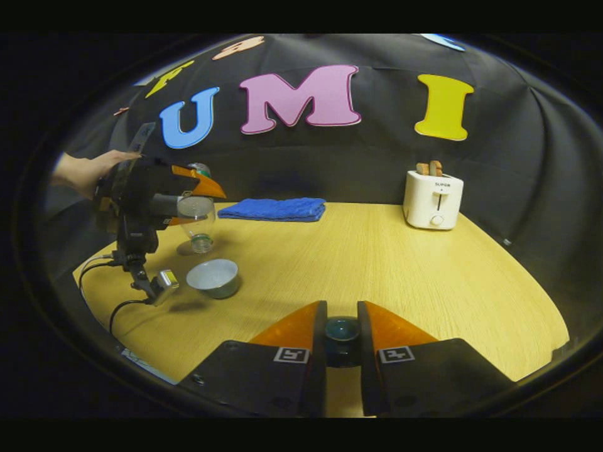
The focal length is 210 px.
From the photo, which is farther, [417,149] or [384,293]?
[417,149]

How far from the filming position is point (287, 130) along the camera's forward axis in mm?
584

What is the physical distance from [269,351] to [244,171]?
728 mm

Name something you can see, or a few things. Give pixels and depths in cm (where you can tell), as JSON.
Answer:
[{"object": "white toaster", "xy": [433, 199], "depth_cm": 41.3}, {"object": "folded blue towel", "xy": [272, 208], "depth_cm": 65.2}, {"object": "dark teacup lid", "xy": [342, 331], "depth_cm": 10.6}, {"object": "bottle", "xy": [196, 220]}, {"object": "wooden table", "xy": [377, 263], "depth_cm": 34.0}]

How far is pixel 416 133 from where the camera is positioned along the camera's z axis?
0.480 meters

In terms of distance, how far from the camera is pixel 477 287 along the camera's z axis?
0.752ft

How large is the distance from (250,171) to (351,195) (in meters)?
0.368

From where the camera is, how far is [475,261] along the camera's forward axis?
29.7 cm

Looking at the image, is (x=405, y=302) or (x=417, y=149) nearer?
(x=405, y=302)

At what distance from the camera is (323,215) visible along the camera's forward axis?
60.2 cm

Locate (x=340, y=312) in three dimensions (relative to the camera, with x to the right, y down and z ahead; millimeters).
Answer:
(47, 125, 239)

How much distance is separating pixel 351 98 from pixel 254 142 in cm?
34.3

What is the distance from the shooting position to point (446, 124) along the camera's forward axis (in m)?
0.424

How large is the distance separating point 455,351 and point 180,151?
975 mm

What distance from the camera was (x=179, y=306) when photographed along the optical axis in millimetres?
263

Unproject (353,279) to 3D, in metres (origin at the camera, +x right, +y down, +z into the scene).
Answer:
(0.081, 0.094, 0.308)

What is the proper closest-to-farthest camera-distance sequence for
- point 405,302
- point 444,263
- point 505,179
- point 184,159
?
1. point 405,302
2. point 444,263
3. point 505,179
4. point 184,159

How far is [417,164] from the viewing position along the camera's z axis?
0.512 m
